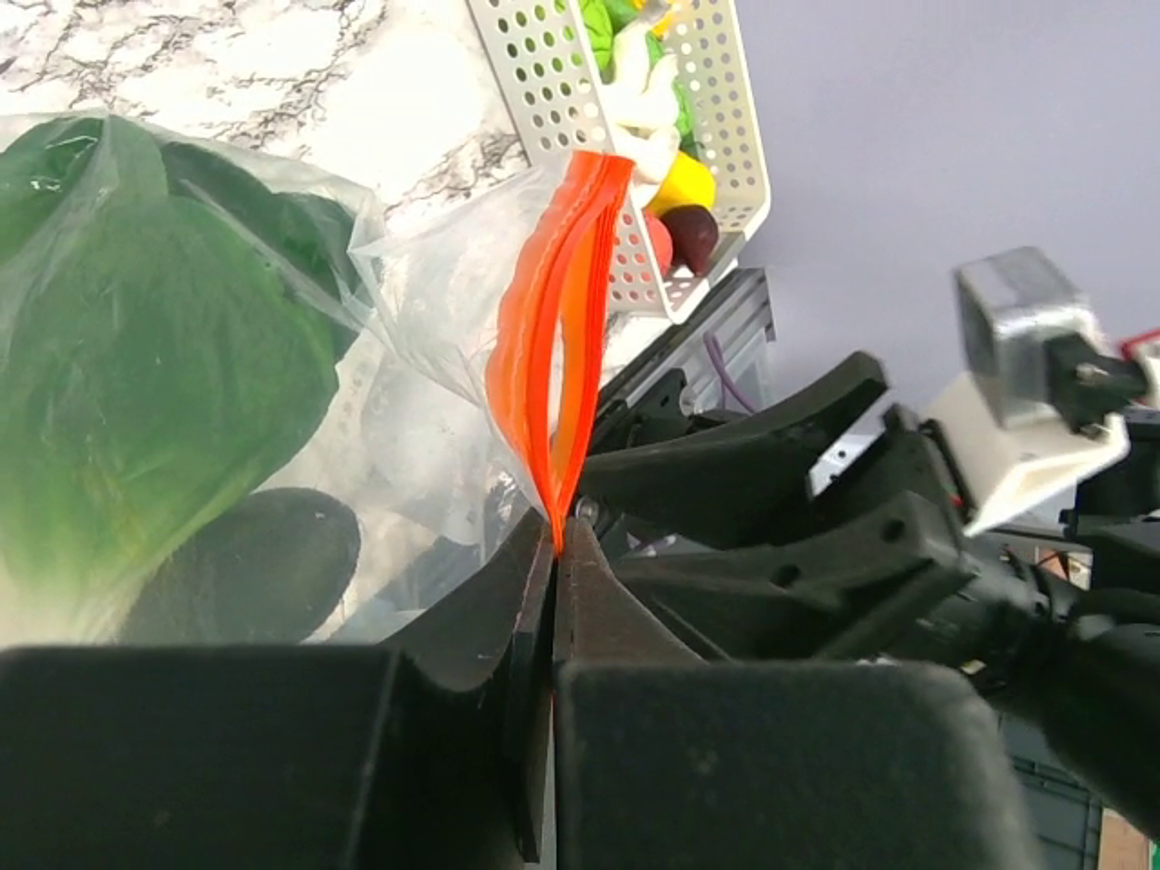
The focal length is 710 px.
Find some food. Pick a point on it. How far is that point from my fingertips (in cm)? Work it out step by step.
Where the fingertips would meet: pixel (554, 533), depth ≈ 14.9 cm
Food: pixel (695, 231), depth ≈ 54.4 cm
Forward = object depth − fingertip depth = 54.4 − 14.9 = 39.5 cm
Right of the fingertips ≈ 9.1 cm
Down from the fingertips ≈ -18.2 cm
Straight-line distance = √(forward² + right² + down²) = √(39.5² + 9.1² + (-18.2)²) = 44.4 cm
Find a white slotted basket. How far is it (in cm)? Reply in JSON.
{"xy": [537, 46], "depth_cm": 43.6}
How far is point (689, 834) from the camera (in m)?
0.029
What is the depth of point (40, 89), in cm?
27.9
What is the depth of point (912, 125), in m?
0.648
